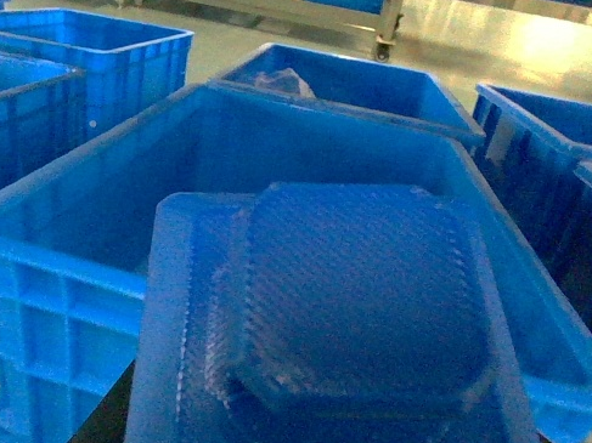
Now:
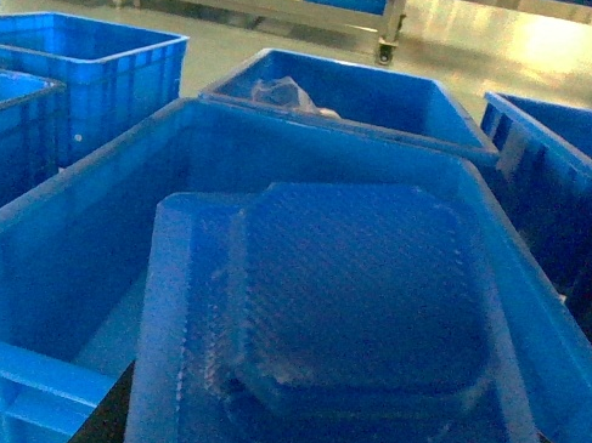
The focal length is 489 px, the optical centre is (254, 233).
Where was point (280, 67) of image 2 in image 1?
[282, 60]
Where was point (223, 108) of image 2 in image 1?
[230, 93]
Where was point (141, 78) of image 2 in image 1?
[150, 69]
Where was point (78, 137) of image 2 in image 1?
[92, 123]
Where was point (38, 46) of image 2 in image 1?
[52, 39]
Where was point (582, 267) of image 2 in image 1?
[562, 238]
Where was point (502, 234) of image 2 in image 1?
[483, 198]
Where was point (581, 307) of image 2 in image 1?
[560, 275]
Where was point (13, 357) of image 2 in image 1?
[79, 263]
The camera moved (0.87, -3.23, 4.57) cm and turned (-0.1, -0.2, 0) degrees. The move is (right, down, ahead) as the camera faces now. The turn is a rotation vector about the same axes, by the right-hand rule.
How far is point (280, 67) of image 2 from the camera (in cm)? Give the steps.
Same point in image 1: (282, 60)
Lens distortion: small
Corrected for the turn = (282, 60) rotated by (0.1, 0.2, 0) degrees = (284, 59)
Disparity in y = 59 - 67 = -8 px, too small to triangulate
Depth by eye ≈ 96.2 cm
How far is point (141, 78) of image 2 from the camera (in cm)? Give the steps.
Same point in image 1: (150, 69)
Lens distortion: small
Corrected for the turn = (150, 69) rotated by (0.1, 0.2, 0) degrees = (152, 68)
Disparity in x = 152 - 141 = 11 px
Pixels from centre = 152 - 254 = -102 px
Depth = (focal length · move right - pixels from centre · move ahead) / disparity = (489 · 0.87 - (-102) · 4.57) / 11 = (425.43 - (-466.14)) / 11 = 891.57 / 11 = 81.1 cm
